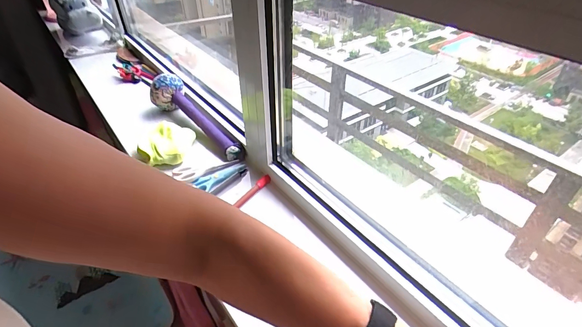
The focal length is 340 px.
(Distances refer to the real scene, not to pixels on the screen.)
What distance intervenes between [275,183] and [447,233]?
90.6cm

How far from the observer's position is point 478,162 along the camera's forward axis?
116.0 cm

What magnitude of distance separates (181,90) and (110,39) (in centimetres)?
55.5

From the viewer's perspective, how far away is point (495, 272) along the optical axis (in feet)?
3.853

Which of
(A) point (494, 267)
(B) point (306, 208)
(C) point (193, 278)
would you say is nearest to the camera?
(C) point (193, 278)

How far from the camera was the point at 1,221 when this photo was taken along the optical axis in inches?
6.73

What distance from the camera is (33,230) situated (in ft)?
0.598

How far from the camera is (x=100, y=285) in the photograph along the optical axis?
148.3 cm

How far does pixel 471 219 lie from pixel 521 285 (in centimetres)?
25.2

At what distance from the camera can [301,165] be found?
0.620m

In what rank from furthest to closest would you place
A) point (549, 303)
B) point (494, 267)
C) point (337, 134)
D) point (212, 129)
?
1. point (337, 134)
2. point (494, 267)
3. point (549, 303)
4. point (212, 129)

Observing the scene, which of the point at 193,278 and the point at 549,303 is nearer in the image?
the point at 193,278

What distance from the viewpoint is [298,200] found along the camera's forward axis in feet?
1.861

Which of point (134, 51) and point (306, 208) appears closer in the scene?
point (306, 208)

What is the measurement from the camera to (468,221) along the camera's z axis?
47.26 inches

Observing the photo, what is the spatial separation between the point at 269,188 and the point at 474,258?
3.140 feet

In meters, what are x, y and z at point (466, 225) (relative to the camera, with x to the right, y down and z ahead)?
(0.621, 0.220, 1.210)

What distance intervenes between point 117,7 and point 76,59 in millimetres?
283

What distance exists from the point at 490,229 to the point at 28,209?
1295 millimetres

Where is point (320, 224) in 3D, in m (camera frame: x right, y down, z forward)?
(0.046, 0.096, 0.539)

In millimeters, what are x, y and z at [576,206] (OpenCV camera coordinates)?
(796, 121, 953)

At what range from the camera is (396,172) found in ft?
4.299

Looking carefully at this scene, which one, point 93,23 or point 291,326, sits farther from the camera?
point 93,23
